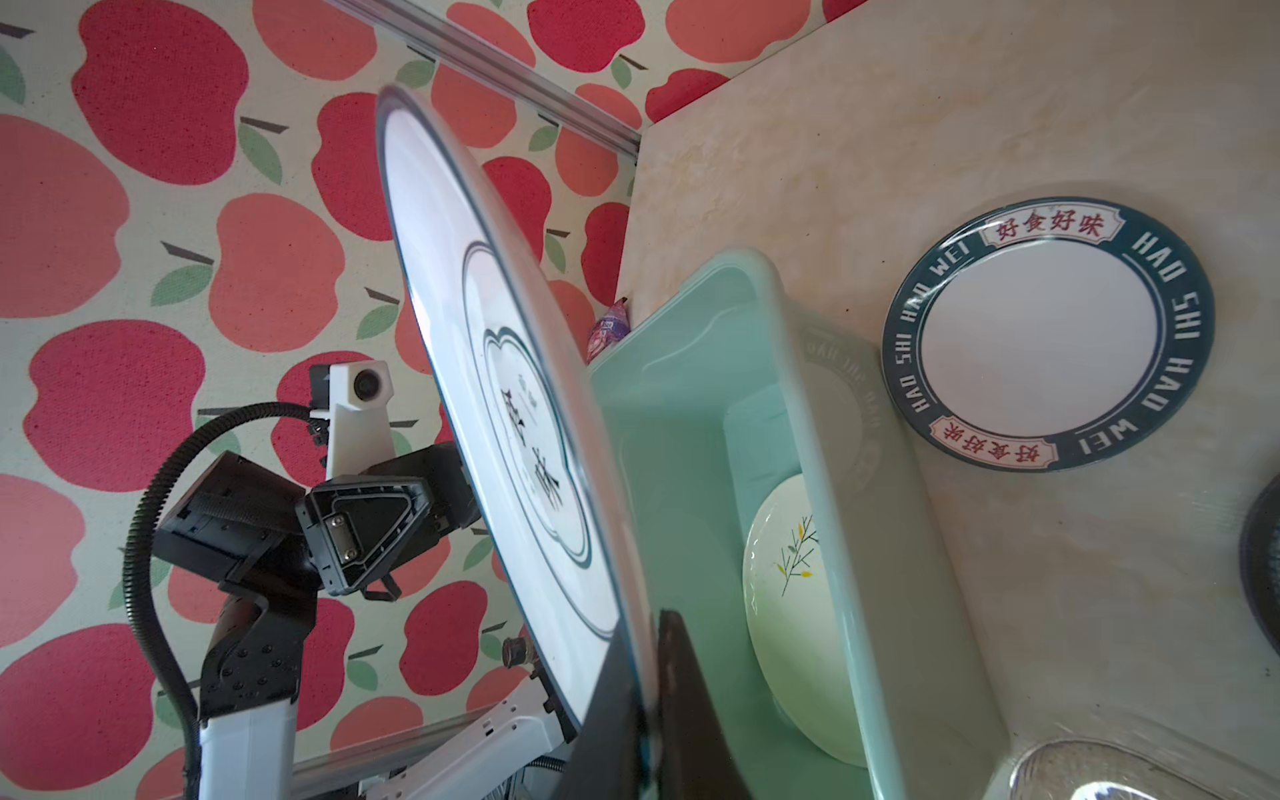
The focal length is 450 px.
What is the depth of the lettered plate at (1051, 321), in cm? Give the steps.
Real span ≈ 18.1 cm
Edge pixels: (1047, 198), (1047, 470)
Span in the image = 470 - 198 = 272 px
Depth = focal length × real span / span in the image = 450 × 18.1 / 272 = 29.9 cm
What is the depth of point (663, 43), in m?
0.602
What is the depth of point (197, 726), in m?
0.310
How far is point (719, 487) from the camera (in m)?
0.507
